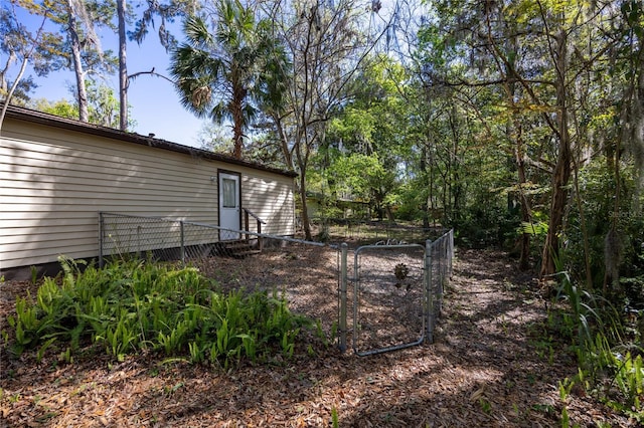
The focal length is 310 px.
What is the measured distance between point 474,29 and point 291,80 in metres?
6.76

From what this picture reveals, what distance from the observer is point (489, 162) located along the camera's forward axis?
10945 millimetres

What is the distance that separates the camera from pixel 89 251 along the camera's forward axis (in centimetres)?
562

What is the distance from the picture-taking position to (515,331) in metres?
4.02

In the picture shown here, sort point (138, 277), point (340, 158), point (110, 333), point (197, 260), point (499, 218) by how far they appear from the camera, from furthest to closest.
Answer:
point (340, 158), point (499, 218), point (197, 260), point (138, 277), point (110, 333)

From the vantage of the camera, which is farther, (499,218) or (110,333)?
(499,218)

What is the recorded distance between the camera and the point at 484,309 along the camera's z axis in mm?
4859

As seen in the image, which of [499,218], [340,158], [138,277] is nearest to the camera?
[138,277]

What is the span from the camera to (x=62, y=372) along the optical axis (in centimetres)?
261

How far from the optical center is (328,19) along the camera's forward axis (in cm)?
889

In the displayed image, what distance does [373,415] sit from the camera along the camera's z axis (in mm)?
2176

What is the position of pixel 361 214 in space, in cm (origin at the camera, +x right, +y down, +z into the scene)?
(268, 3, 2066)

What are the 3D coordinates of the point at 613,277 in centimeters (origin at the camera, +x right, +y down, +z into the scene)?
(367, 80, 386)

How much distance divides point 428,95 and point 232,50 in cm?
649

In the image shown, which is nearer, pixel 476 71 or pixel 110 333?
pixel 110 333

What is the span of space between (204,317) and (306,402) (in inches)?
55.6

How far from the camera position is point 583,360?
2820 millimetres

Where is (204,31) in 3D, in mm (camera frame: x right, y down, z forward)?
(-3701, -5766, 9688)

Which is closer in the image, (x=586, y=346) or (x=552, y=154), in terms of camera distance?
(x=586, y=346)

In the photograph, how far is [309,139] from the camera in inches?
674

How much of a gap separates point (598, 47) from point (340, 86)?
7103 millimetres

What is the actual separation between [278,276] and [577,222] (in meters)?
5.82

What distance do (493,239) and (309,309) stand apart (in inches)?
390
